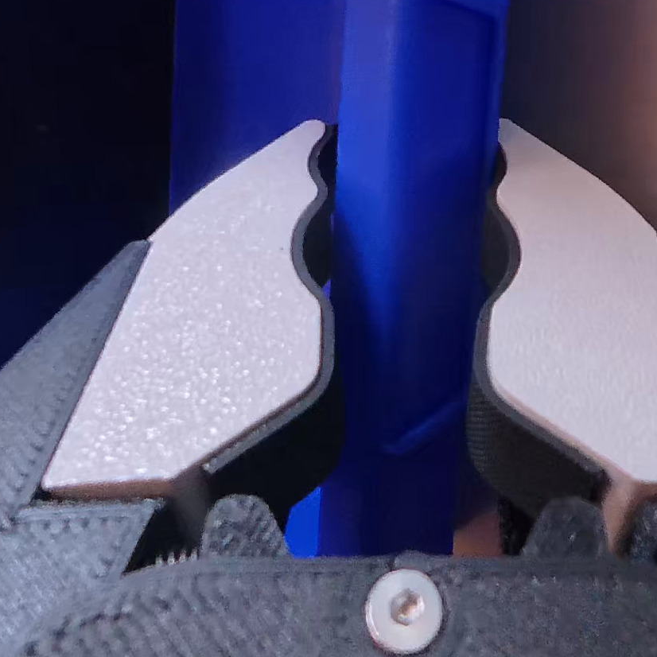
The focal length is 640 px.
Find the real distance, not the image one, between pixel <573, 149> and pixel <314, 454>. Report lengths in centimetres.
8.6 centimetres.
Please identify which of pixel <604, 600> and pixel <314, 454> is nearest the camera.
Pixel <604, 600>.
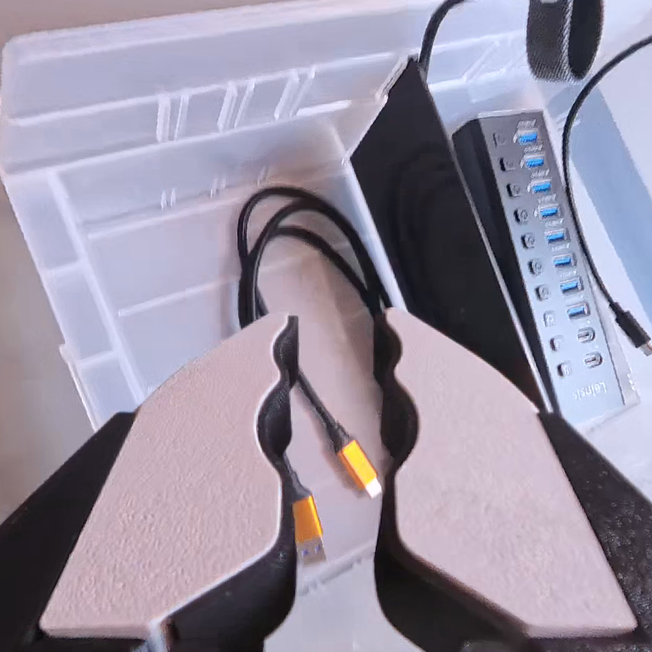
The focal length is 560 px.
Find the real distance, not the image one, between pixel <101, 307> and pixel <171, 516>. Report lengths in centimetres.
13.4 centimetres.
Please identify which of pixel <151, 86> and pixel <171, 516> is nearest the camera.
Pixel <171, 516>.
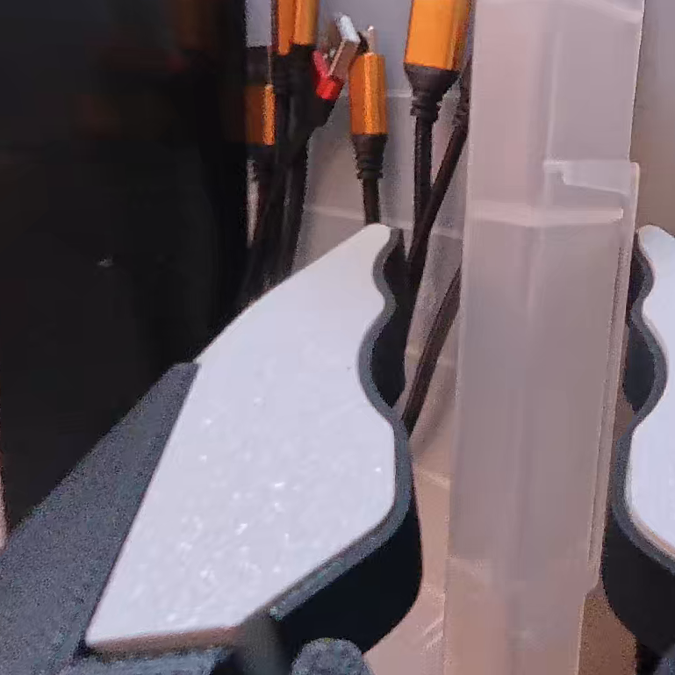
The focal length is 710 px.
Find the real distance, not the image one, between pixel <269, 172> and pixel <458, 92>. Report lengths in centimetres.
7.4 centimetres.
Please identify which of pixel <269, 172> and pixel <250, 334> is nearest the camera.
Pixel <250, 334>.
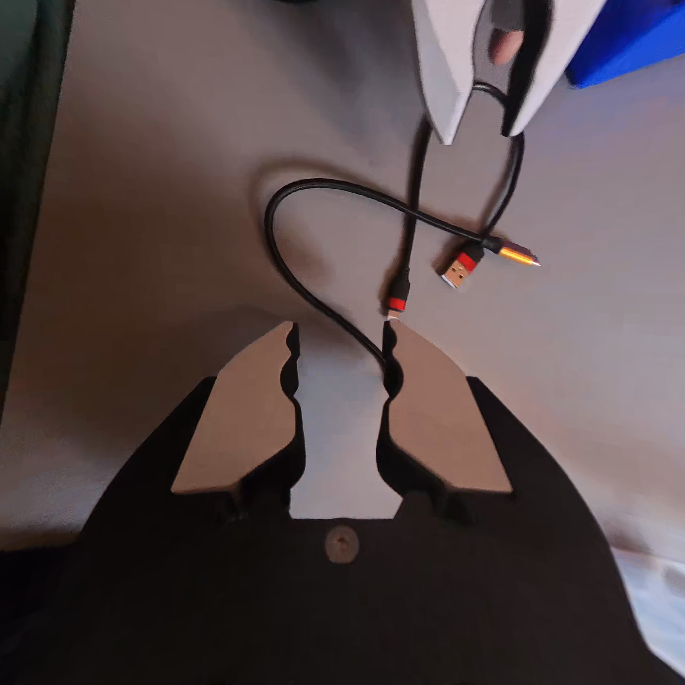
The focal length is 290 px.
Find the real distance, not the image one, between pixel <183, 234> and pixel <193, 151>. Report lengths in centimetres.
4.4 centimetres.
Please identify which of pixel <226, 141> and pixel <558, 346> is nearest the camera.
Pixel <226, 141>.
